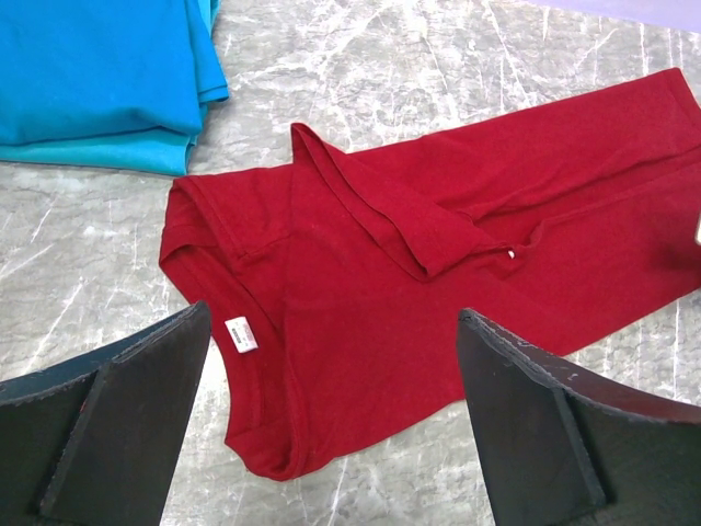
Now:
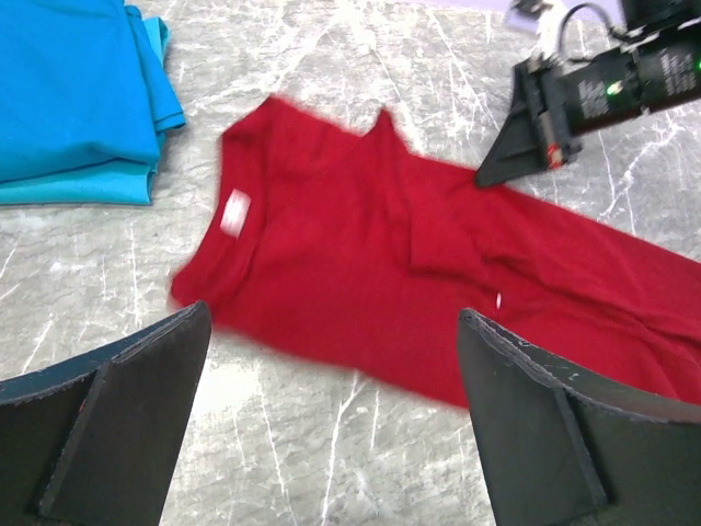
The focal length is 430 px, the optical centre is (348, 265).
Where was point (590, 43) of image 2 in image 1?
[651, 49]
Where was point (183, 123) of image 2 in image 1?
[226, 96]
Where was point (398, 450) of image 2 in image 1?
[413, 451]
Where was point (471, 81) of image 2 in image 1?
[522, 79]
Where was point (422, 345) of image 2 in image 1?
[448, 347]
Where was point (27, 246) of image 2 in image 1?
[63, 207]
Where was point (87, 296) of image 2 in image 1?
[117, 263]
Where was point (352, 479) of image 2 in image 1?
[365, 474]
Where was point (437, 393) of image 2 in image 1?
[459, 398]
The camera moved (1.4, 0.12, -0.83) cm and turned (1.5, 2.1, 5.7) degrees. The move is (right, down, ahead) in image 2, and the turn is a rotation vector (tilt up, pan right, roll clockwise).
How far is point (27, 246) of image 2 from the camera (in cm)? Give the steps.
Same point in image 1: (63, 207)
Lens distortion: small
With the camera's turn undone = (63, 207) rotated by (-1.5, -2.1, -5.7) degrees = (37, 247)
Shift in x = 37 - 27 = 10 px
Pixels from centre = 37 - 348 = -311 px
Depth = (focal length · move right - pixels from centre · move ahead) / shift = (430 · 1.4 - (-311) · (-0.83)) / 10 = (602 - 258.13) / 10 = 343.87 / 10 = 34.4 cm
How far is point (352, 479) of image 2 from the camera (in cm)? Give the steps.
Same point in image 1: (365, 474)
Lens distortion: small
With the camera's turn undone = (365, 474) rotated by (-1.5, -2.1, -5.7) degrees = (371, 486)
Shift in x = 371 - 352 = 19 px
Pixels from centre = 371 - 348 = 23 px
Depth = (focal length · move right - pixels from centre · move ahead) / shift = (430 · 1.4 - 23 · (-0.83)) / 19 = (602 - (-19.09)) / 19 = 621.09 / 19 = 32.7 cm
